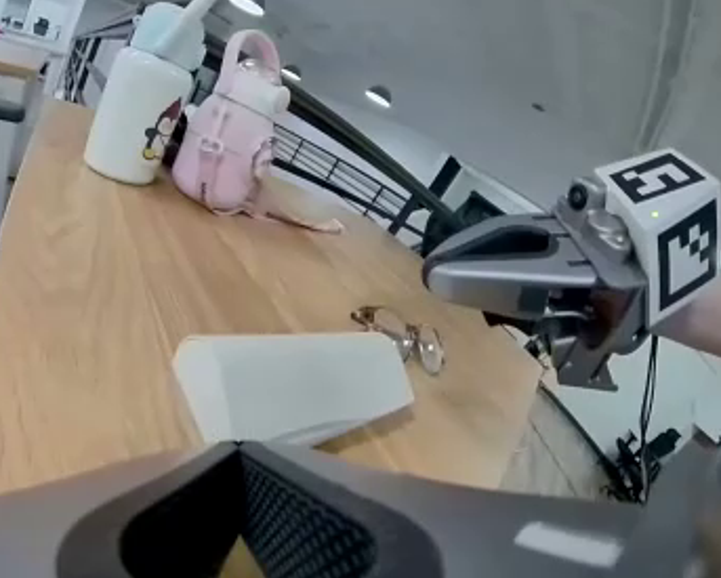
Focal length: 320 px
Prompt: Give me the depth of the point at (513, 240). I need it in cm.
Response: 24.0cm

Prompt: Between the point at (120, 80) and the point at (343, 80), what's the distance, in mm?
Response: 6833mm

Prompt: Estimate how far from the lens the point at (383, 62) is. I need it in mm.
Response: 4950mm

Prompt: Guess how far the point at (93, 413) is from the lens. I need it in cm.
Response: 8.6cm

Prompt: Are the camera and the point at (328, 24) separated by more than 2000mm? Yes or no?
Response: yes

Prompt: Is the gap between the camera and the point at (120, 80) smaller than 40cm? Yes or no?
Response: yes

